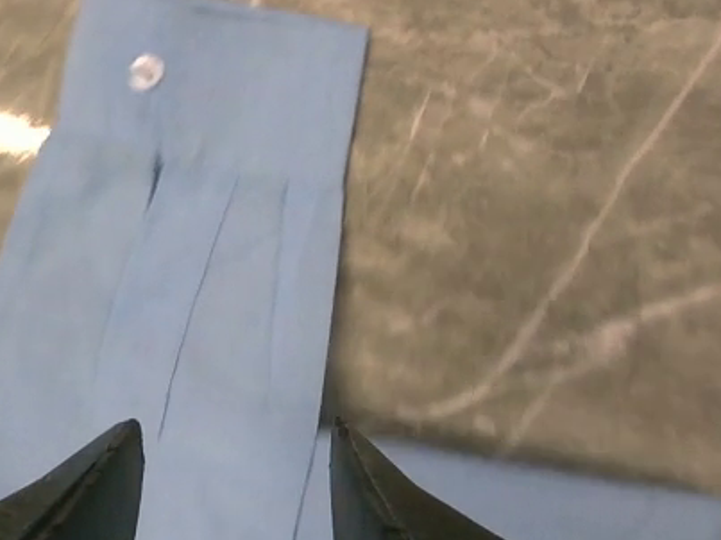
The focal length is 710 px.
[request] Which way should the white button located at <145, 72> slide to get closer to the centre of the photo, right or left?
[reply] Right.
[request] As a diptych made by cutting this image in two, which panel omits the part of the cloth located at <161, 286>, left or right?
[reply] Right.
